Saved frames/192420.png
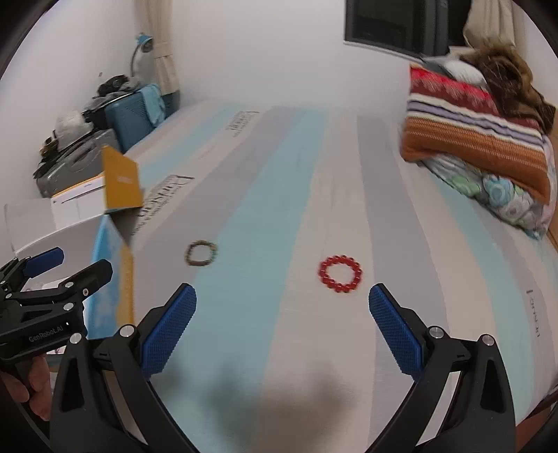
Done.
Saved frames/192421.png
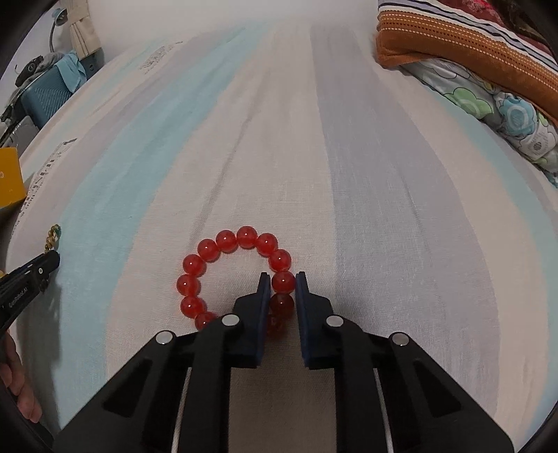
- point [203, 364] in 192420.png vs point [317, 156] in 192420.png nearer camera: point [203, 364] in 192420.png
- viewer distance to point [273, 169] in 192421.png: 17.7 cm
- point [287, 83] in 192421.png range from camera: 29.4 cm
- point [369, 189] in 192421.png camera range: 16.7 cm
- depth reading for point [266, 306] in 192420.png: 30.4 cm
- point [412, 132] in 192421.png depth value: 23.0 cm
